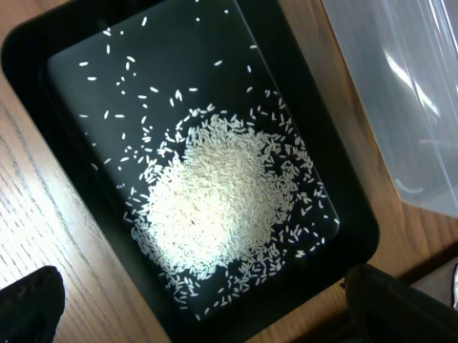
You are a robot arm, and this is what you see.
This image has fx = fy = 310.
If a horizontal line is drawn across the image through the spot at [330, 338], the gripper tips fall above it.
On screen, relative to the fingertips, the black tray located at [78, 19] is higher.
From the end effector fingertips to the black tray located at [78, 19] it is 19.7 centimetres.
